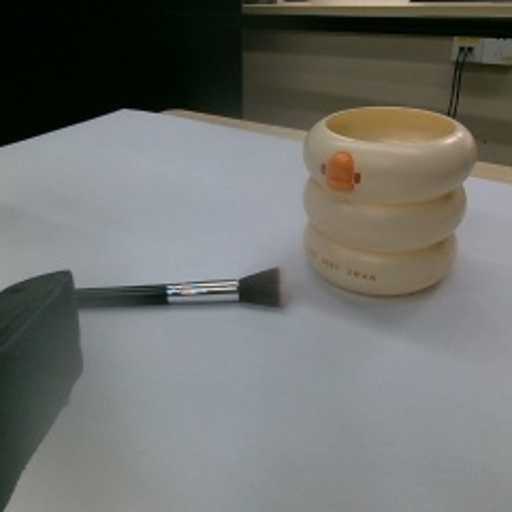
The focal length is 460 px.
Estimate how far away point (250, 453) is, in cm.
20.4
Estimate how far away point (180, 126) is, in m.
0.641
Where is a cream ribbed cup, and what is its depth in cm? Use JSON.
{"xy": [391, 154], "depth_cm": 24.5}
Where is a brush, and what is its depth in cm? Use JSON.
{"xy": [254, 289], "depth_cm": 28.9}
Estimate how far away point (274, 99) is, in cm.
181.9
